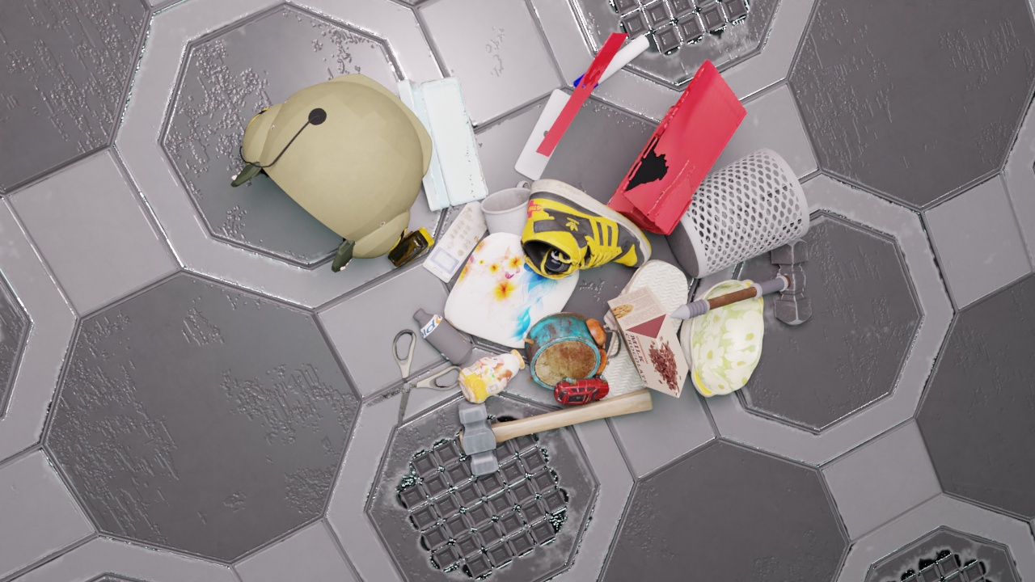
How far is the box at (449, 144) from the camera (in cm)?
113.7
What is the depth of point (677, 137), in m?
0.988
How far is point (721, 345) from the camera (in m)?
1.207
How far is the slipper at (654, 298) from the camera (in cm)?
124.4
